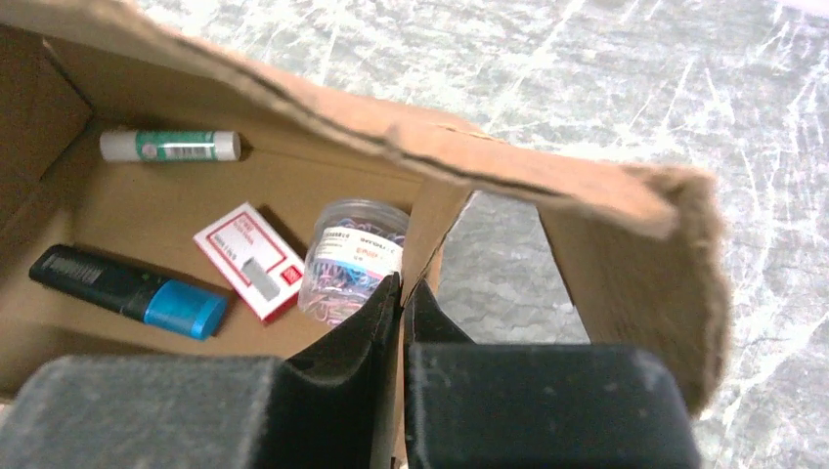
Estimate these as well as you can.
To set a sponge in the same half of the image as the part of the box at (62,195), should the robot put it in the right or left half? Answer in JSON.
Answer: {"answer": "left"}
Would taping a card over the right half of the image leave the box at (62,195) mostly uncovered? Answer in JSON.
Answer: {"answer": "yes"}
